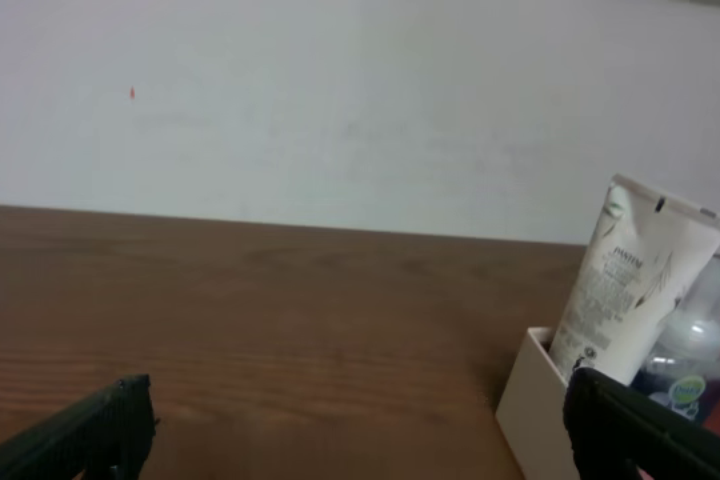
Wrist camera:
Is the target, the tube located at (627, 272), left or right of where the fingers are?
right
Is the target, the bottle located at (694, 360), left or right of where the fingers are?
right
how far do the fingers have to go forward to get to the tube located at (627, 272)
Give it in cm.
15 cm
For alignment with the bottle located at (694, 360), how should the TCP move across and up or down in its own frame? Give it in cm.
right 22 cm and down 12 cm
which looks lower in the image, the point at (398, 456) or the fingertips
the point at (398, 456)
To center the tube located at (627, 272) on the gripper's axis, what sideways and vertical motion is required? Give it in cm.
right 16 cm and down 5 cm
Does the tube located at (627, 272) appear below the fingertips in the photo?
no
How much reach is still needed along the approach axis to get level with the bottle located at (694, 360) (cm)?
15 cm
